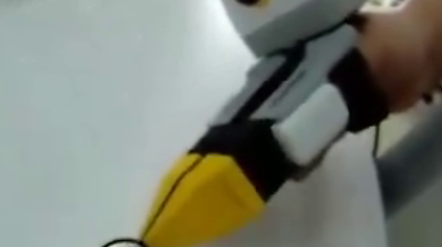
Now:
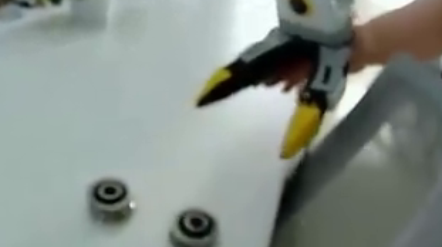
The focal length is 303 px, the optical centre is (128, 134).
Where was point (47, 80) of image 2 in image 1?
[1, 55]
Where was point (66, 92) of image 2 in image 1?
[27, 70]
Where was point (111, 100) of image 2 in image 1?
[96, 72]
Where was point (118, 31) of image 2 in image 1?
out of view
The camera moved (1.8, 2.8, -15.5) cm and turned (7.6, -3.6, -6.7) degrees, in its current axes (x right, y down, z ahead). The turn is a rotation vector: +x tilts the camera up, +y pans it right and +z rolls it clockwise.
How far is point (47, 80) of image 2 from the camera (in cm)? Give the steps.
Same point in image 1: (1, 55)
Lens distortion: too large to triangulate
Estimated depth: about 51.7 cm
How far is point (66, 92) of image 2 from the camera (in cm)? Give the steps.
Same point in image 1: (27, 70)
Lens distortion: too large to triangulate
Estimated depth: about 47.4 cm
